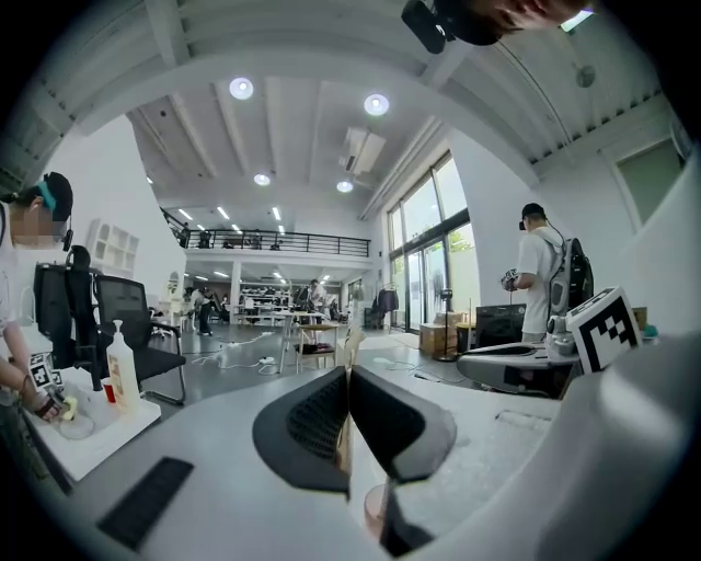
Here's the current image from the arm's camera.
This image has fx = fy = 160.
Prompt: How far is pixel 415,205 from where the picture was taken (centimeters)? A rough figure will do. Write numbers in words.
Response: four hundred thirty-three centimetres

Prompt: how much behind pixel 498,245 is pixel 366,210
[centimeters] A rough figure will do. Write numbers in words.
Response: four hundred centimetres

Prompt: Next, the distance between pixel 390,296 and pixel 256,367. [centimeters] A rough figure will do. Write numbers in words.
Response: three hundred ninety-one centimetres

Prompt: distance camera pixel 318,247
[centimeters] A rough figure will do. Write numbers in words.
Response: five hundred ninety-nine centimetres

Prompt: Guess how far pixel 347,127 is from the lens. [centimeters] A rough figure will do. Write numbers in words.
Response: three hundred sixty-four centimetres

